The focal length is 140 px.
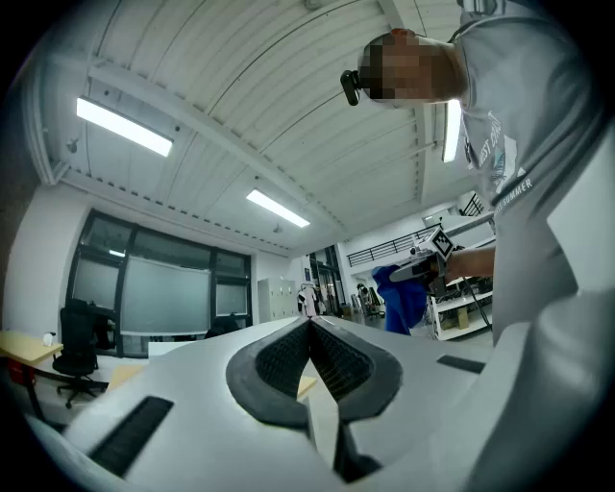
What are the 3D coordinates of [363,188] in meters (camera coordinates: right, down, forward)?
(1.003, -1.045, 2.475)

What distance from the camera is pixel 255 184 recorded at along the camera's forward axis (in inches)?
81.29

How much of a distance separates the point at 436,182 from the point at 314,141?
8.998 feet

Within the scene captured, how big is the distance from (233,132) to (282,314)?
3.38m

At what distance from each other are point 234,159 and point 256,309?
304.1 cm

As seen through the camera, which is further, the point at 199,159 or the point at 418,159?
the point at 418,159

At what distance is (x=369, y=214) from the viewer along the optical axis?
3368 millimetres

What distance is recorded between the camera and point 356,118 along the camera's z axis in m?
1.31

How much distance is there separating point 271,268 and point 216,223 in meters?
1.83

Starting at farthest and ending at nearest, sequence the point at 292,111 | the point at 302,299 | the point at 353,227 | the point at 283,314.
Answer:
the point at 302,299 → the point at 353,227 → the point at 283,314 → the point at 292,111

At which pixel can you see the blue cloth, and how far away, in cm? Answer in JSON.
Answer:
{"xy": [401, 298], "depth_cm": 28.9}

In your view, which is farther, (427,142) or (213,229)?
(213,229)

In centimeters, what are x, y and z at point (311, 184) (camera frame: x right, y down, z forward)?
(4.5, -99.0, 226.3)

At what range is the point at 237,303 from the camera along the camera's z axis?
3.07 meters

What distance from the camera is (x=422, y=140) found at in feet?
4.78

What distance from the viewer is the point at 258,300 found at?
313.5 cm

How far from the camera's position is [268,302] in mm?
2957

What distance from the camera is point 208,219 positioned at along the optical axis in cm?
259.5
